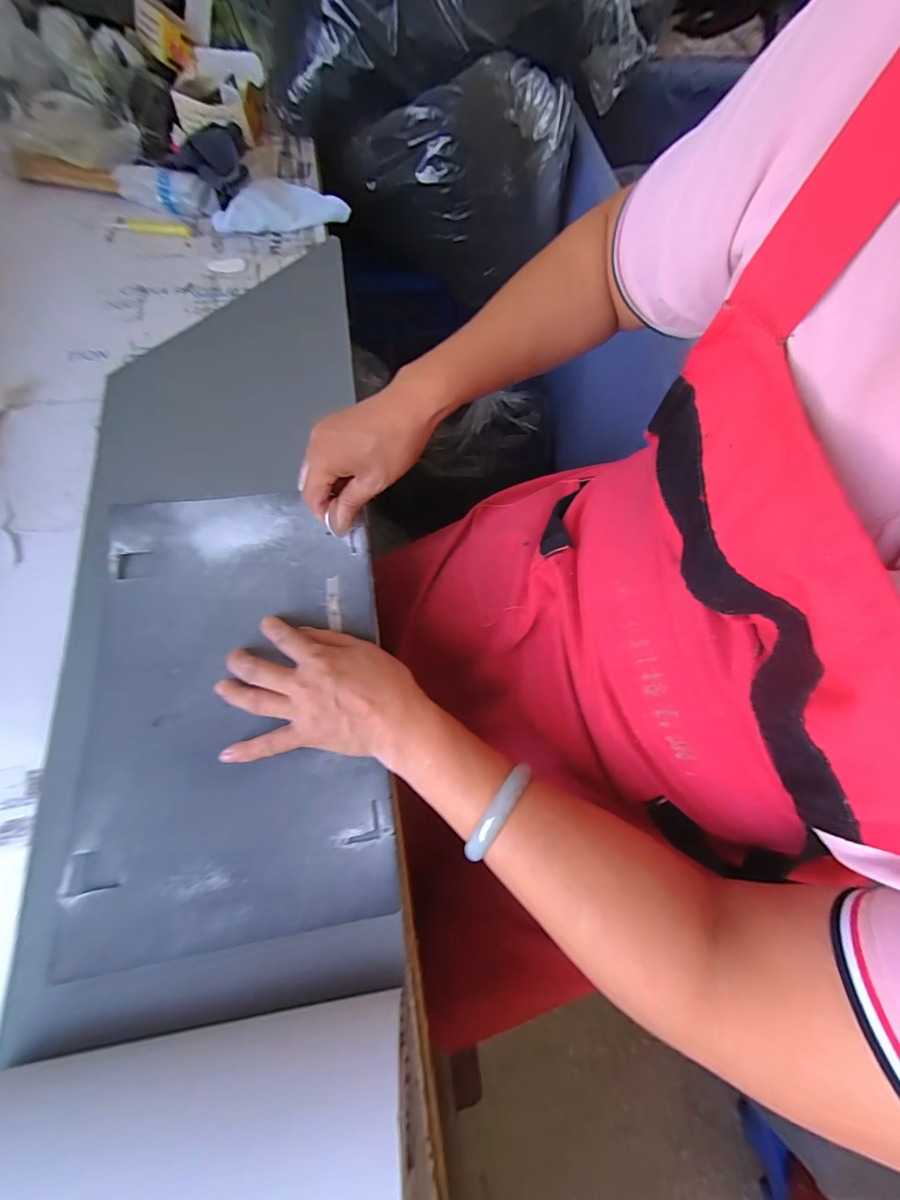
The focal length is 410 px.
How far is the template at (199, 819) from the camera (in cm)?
33.2
